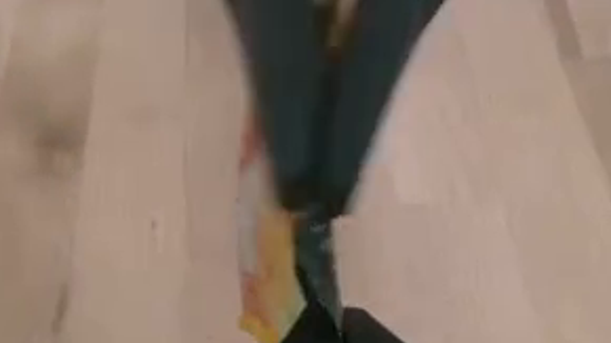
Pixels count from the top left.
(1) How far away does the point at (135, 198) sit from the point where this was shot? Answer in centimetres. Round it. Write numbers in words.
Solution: thirty-one centimetres
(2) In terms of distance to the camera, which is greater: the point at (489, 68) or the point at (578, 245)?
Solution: the point at (489, 68)
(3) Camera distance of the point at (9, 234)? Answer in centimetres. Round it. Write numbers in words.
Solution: thirty centimetres
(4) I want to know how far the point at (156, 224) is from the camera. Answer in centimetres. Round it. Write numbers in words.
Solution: thirty centimetres
